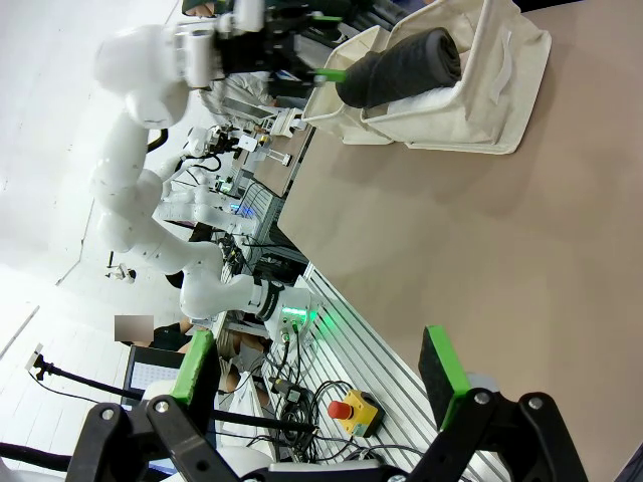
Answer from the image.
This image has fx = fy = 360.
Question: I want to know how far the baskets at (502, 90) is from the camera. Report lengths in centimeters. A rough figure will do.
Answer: Approximately 39 centimetres.

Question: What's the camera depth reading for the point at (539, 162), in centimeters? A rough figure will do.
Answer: It's roughly 39 centimetres from the lens.

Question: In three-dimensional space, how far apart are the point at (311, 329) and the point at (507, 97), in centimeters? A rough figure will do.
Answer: 85 centimetres

